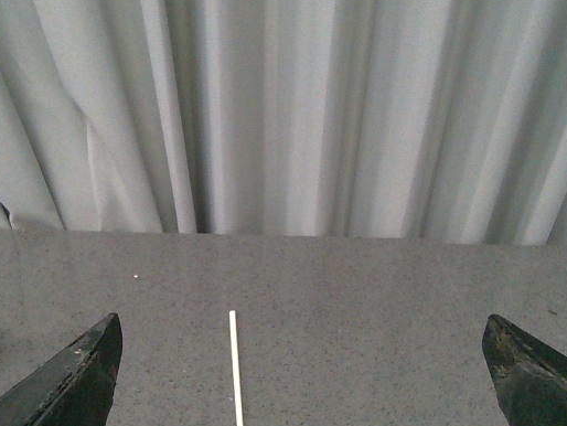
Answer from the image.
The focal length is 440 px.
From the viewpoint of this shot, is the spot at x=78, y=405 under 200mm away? Yes.
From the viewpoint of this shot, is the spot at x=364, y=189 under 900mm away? Yes.
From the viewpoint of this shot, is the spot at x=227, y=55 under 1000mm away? Yes.
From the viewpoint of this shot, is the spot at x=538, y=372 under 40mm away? No.
